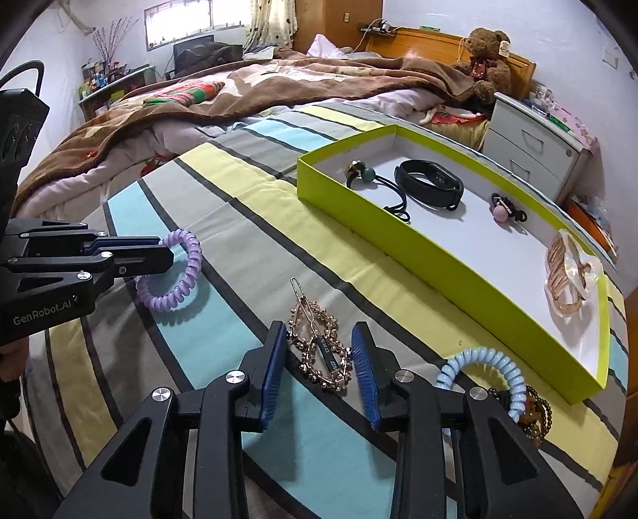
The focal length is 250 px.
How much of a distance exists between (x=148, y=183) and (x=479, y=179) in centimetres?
35.1

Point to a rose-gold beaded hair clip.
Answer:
[330, 372]

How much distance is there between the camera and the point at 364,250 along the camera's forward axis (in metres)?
0.162

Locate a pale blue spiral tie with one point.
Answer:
[493,359]

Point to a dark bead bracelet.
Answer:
(537, 416)

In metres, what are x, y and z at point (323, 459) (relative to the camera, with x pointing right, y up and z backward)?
(0.002, -0.089, -0.085)

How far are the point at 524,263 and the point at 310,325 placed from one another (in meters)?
0.183

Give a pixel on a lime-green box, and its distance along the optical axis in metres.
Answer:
(399, 242), 0.142 metres

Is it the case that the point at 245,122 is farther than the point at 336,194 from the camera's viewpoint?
Yes

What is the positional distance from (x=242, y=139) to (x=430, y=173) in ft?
0.731

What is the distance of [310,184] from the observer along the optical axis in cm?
17.5

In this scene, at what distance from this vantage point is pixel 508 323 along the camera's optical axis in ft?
0.348

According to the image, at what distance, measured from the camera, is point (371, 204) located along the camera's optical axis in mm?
142

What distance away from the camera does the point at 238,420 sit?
63mm

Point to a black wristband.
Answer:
(430, 185)

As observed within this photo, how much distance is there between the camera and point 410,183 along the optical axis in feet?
0.629

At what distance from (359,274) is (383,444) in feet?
0.320

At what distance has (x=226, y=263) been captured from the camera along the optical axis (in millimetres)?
154

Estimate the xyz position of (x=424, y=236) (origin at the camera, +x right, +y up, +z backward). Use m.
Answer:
(0.057, 0.012, -0.125)

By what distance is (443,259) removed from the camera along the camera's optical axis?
12.3 centimetres

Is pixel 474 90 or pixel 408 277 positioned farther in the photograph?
pixel 474 90

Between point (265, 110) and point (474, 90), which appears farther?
point (474, 90)
